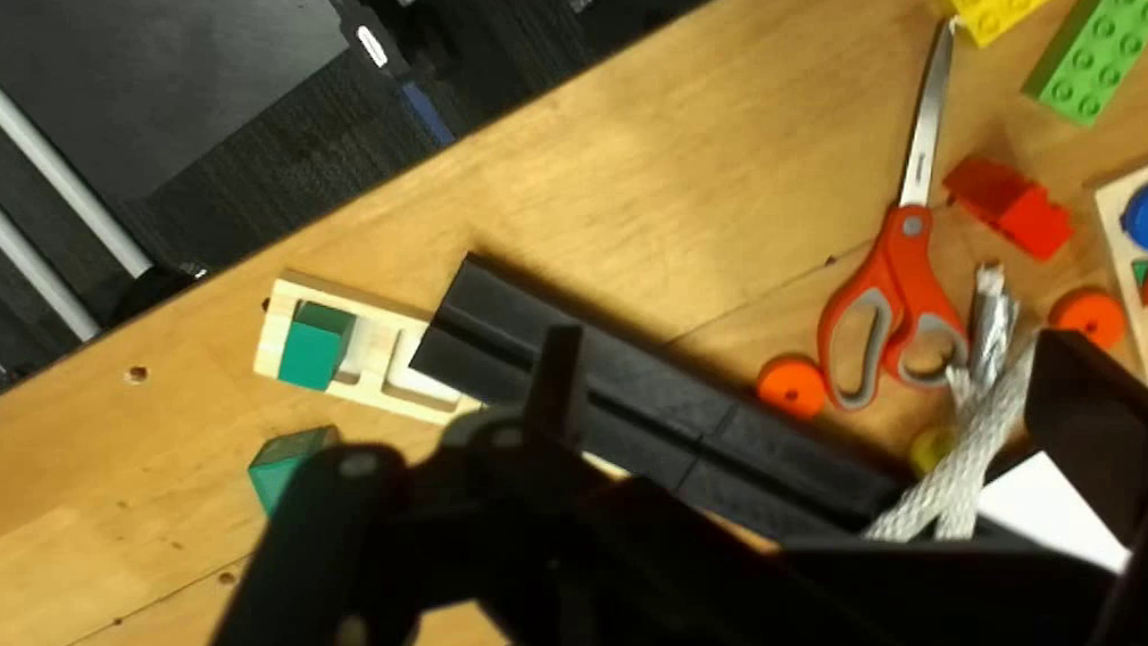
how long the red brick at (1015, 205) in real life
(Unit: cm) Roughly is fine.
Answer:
Approximately 7 cm.
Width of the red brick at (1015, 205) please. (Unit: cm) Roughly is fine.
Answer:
Roughly 3 cm.
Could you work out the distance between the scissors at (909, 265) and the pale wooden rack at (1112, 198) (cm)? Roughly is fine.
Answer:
Looks like 11 cm.
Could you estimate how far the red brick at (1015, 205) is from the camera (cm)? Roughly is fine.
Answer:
Depth: 36 cm.
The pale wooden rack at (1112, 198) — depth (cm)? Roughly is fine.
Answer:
Roughly 42 cm from the viewpoint.
